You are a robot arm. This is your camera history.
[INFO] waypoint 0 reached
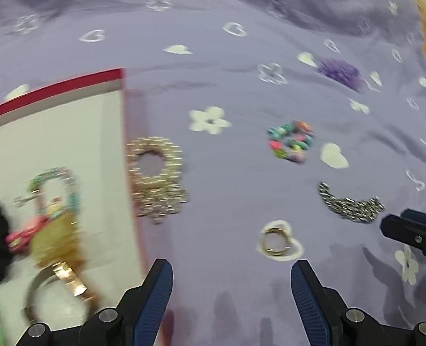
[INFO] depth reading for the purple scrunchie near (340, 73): 38 centimetres.
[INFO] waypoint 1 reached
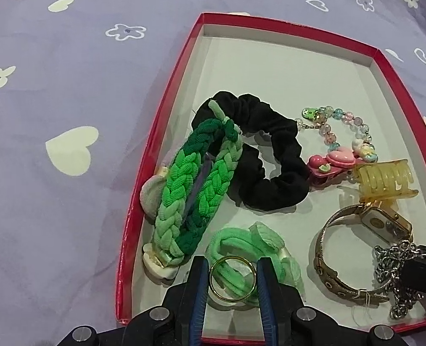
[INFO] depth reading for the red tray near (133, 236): 11 centimetres.
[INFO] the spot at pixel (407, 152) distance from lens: 18 centimetres.
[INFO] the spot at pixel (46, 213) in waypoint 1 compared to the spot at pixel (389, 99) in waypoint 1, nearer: The spot at pixel (46, 213) in waypoint 1.
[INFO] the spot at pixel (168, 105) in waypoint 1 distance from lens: 16 centimetres.
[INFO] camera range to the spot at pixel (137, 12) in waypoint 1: 25 centimetres.
